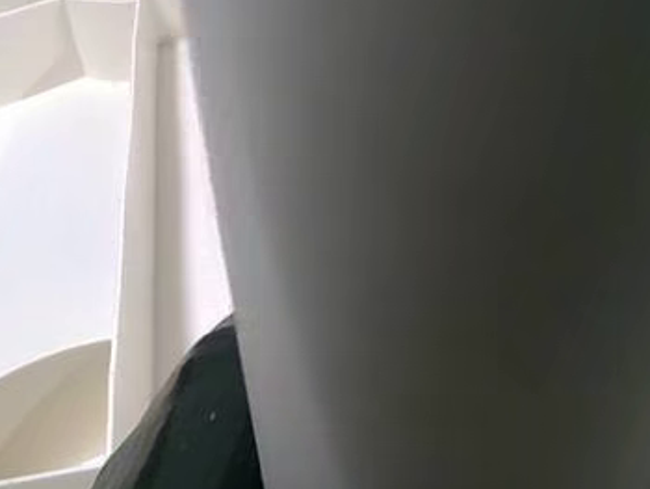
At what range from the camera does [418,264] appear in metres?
0.053

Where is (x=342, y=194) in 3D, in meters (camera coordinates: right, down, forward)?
(0.001, -0.003, 0.052)

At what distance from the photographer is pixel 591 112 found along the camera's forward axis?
0.148ft

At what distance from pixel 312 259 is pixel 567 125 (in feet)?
0.068

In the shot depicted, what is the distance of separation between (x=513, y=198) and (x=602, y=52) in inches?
0.42

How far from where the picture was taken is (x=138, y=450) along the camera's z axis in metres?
0.064

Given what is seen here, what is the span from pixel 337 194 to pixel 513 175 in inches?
0.48

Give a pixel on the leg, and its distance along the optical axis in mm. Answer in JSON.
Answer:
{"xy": [530, 227], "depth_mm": 49}

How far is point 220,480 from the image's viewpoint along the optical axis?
6.0cm

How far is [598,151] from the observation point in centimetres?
4.6

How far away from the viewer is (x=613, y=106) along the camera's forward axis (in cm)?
4.5

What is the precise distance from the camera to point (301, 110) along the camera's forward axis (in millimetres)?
51

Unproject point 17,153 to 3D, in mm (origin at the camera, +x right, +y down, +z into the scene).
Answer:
(-114, -34, 289)

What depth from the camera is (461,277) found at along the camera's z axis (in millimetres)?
52
